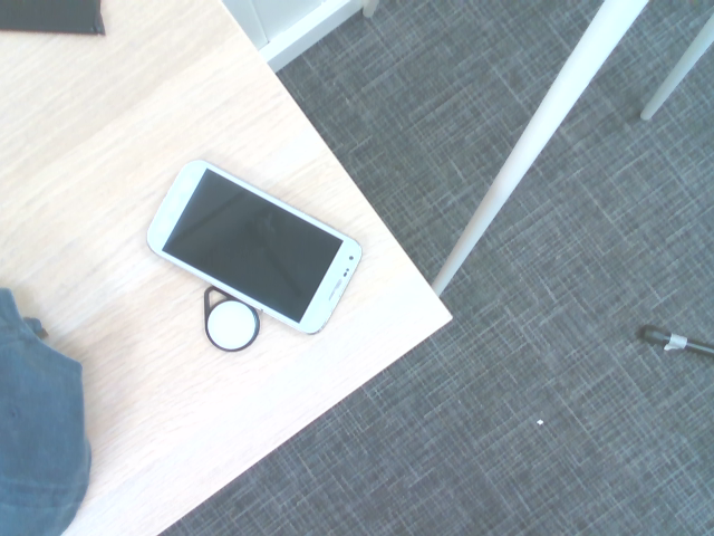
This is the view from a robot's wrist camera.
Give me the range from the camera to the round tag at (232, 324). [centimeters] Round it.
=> Estimated at 44 cm.
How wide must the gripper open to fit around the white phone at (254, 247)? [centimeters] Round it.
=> My estimate is 7 cm.
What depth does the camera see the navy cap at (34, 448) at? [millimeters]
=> The depth is 371 mm.
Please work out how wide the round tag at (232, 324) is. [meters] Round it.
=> Just about 0.04 m.
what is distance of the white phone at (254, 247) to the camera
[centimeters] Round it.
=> Around 44 cm.
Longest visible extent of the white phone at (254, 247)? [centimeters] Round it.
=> I'd put the white phone at (254, 247) at 13 cm.
